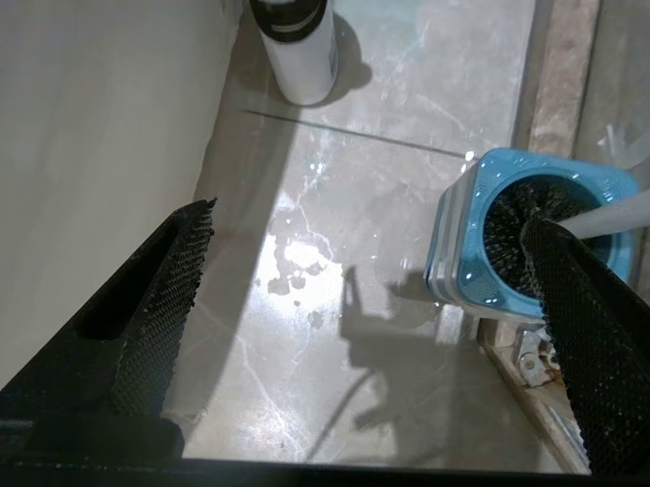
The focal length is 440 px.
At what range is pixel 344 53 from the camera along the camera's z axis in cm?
47.7

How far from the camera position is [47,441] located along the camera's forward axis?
0.060m

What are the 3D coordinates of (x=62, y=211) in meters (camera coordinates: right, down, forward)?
(-0.169, -0.021, 0.279)

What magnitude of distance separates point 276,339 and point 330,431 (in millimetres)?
111

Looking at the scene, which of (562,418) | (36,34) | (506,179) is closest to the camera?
(36,34)

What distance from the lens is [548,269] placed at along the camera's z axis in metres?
0.107

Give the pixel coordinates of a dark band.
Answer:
(294, 26)

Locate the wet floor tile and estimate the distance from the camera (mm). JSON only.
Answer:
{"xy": [325, 325], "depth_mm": 454}

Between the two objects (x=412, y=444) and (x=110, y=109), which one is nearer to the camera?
(x=110, y=109)

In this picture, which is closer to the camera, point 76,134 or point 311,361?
point 76,134

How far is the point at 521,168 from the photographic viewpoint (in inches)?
11.14

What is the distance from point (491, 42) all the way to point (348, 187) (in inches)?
8.71

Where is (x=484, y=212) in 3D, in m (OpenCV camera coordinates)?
(0.103, -0.020, 0.279)

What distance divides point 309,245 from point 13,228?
27.1 centimetres

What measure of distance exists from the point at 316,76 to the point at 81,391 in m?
0.396

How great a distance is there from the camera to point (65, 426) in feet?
0.200

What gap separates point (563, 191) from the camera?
0.290m

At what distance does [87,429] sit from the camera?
2.39 inches

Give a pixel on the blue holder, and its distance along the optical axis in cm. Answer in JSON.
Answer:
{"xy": [466, 243], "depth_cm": 27.8}

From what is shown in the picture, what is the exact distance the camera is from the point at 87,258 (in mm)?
322
